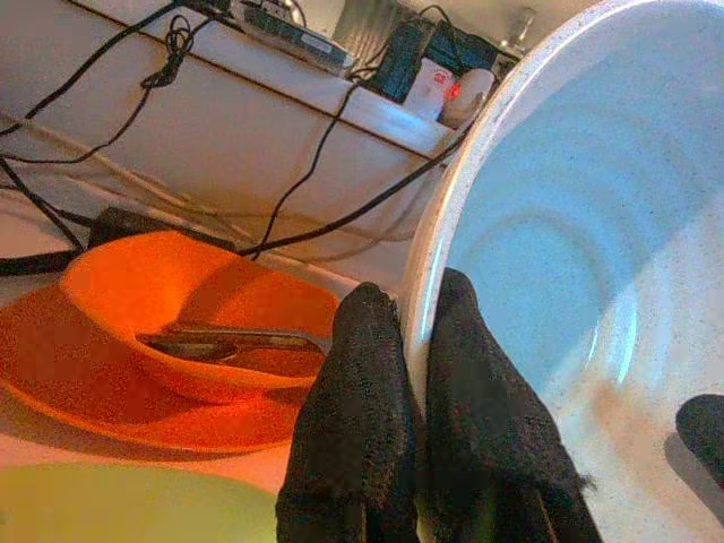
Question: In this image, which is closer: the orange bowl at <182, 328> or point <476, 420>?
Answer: point <476, 420>

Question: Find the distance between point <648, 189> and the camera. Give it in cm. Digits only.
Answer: 14.5

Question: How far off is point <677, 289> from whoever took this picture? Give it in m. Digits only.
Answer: 0.157

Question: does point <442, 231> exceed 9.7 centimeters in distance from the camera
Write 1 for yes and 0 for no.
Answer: 0

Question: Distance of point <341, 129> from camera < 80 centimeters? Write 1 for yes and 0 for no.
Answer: 1

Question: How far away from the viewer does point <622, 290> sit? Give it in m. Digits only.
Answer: 0.159

